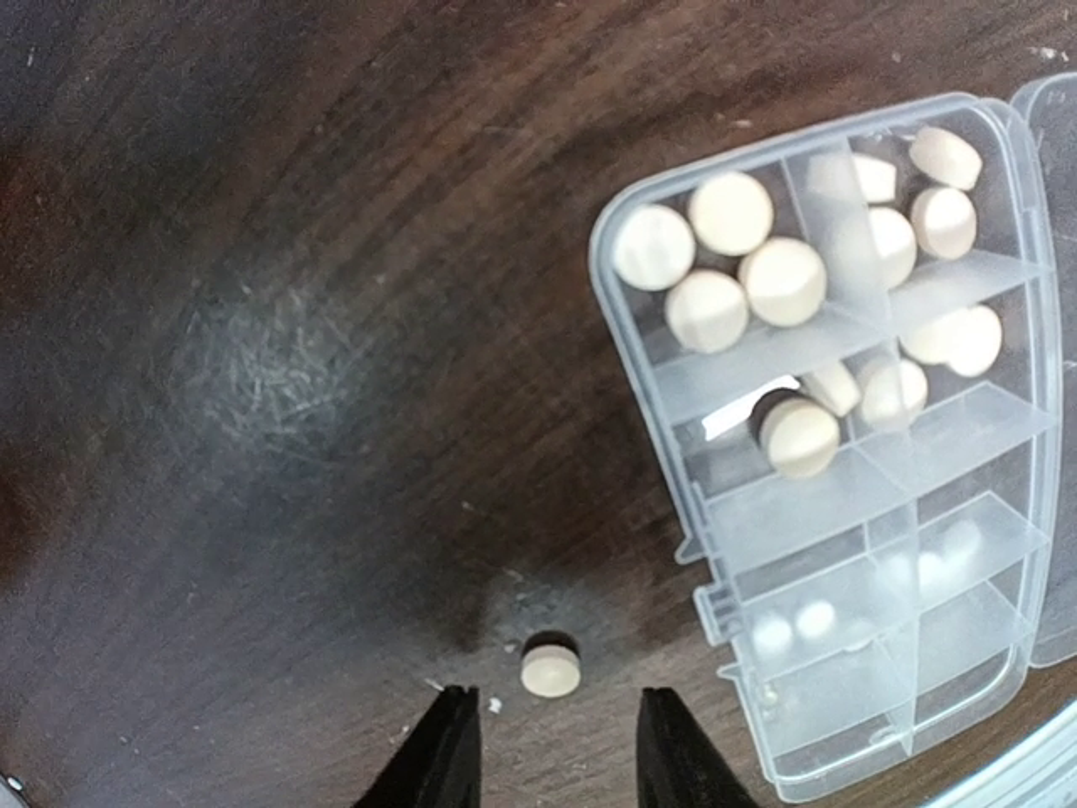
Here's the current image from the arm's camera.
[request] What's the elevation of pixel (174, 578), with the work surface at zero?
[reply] It's 0.0 centimetres up.
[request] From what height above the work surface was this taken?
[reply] It's 8.0 centimetres up.
